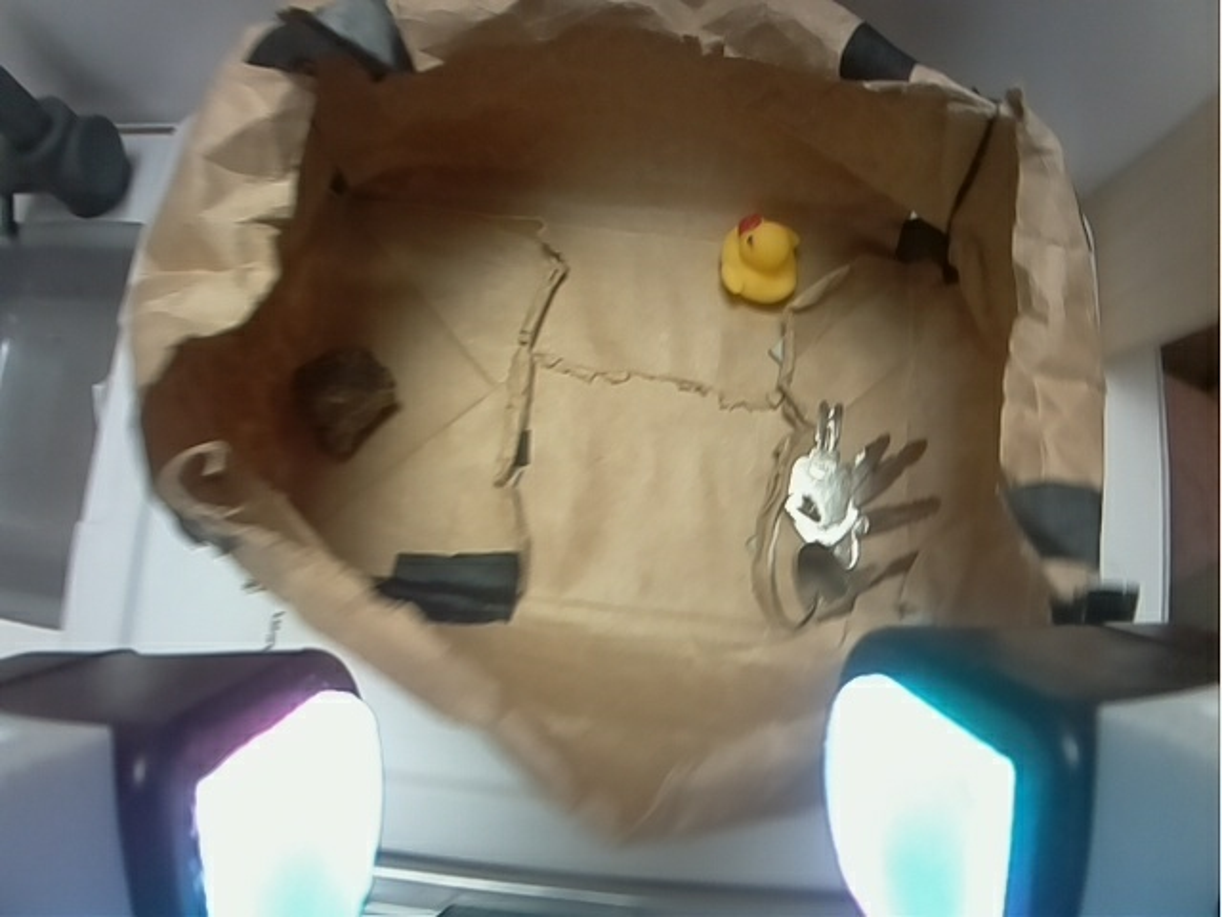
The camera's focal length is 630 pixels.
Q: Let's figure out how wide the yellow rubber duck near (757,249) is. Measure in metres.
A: 0.029
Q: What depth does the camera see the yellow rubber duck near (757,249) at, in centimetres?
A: 23.5
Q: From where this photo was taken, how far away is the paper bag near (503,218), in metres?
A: 0.260
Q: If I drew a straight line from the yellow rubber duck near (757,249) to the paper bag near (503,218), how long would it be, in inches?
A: 4.1
